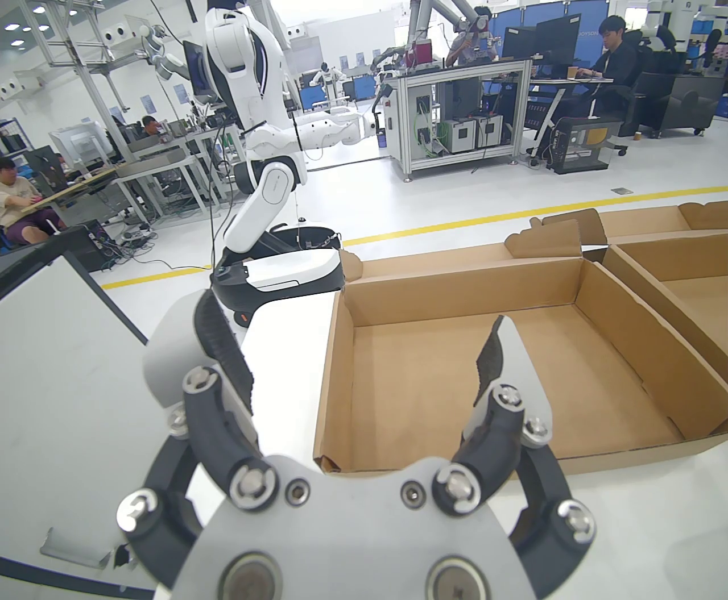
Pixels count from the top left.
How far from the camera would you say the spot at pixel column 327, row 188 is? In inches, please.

124.2

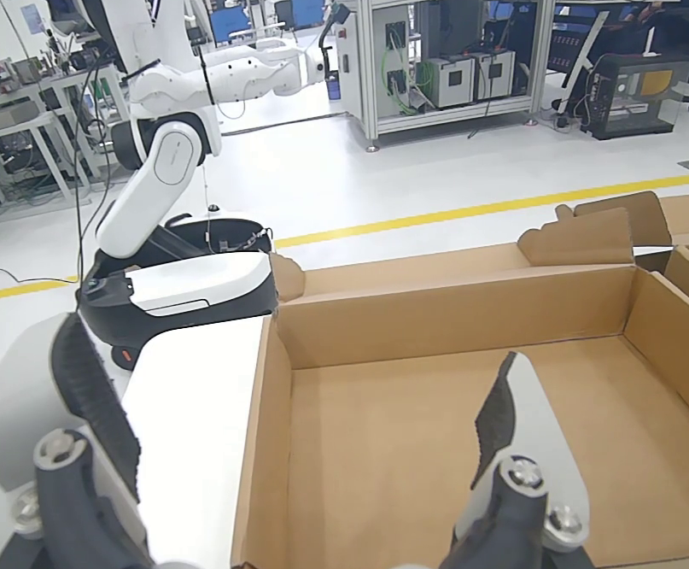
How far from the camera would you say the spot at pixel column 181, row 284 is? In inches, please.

50.1

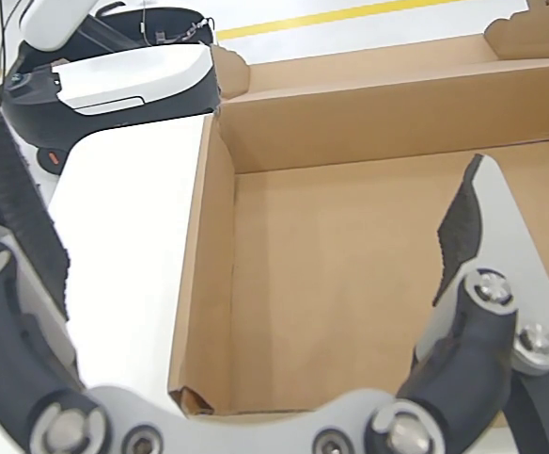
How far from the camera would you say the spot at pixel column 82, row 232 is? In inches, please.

14.8

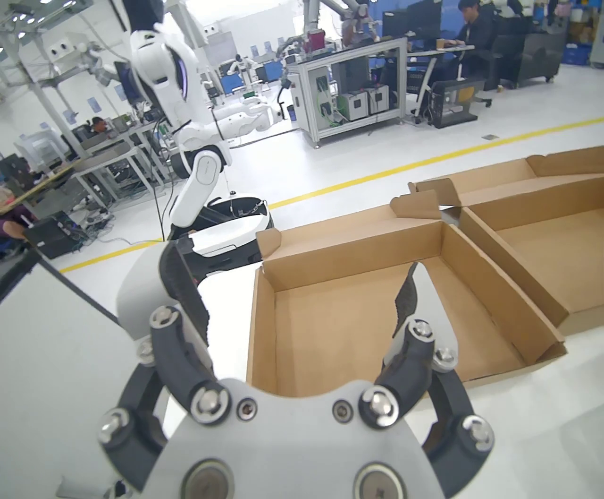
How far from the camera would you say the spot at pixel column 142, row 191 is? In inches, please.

135.1

